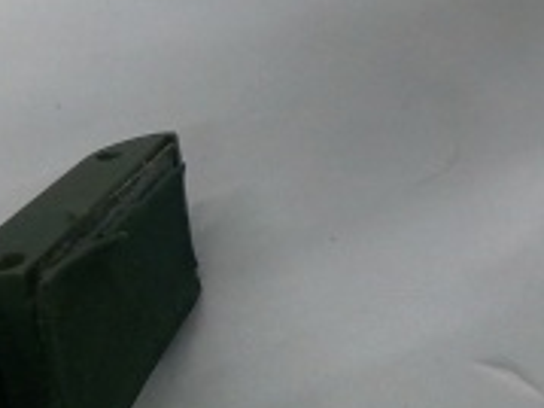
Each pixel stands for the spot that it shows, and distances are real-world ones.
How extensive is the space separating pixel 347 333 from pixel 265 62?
2.01 inches

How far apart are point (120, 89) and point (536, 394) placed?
3.41 inches

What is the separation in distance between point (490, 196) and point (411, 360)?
3.0 centimetres

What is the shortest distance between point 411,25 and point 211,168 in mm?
45

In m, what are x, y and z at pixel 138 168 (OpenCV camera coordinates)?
(-0.016, -0.004, 0.088)

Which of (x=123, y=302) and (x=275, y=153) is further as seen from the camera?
(x=275, y=153)

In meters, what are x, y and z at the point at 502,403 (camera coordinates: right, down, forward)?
(0.034, 0.029, 0.093)

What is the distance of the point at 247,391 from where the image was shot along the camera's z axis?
0.101 metres

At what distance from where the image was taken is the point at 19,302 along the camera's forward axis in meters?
0.068

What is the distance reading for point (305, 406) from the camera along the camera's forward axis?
0.323 feet

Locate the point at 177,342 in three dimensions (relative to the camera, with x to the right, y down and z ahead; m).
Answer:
(-0.014, 0.021, 0.106)

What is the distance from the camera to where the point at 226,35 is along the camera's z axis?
0.125m

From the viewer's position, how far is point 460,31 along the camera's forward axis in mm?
117

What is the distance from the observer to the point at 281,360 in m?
0.102

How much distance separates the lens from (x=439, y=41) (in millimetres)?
117

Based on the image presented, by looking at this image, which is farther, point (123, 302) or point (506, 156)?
point (506, 156)

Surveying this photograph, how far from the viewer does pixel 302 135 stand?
0.376ft

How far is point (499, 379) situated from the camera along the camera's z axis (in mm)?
94

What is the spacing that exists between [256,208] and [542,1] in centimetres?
6.6

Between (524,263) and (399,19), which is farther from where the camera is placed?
(399,19)
